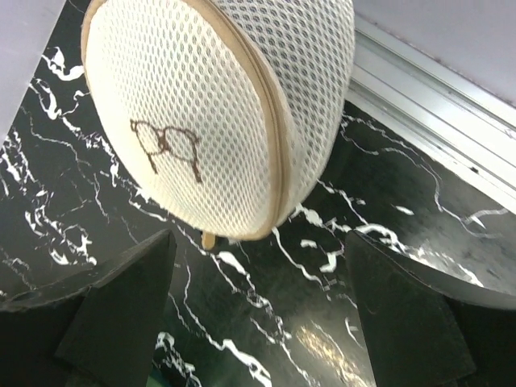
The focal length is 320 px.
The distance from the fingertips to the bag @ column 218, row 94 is 7.0 cm.
